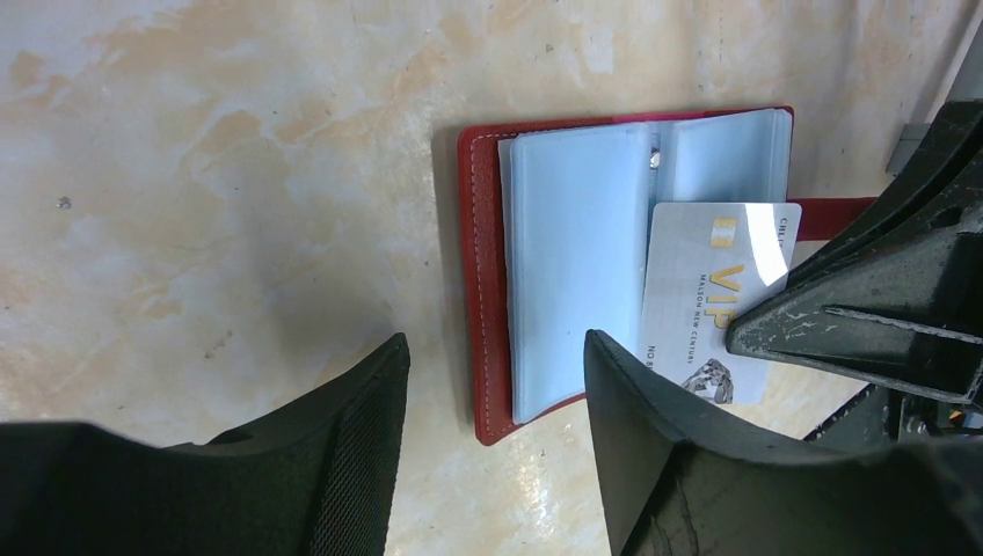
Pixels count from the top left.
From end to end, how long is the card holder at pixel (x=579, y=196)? 93 millimetres.
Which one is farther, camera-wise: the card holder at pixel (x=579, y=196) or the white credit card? The white credit card is the farther one.
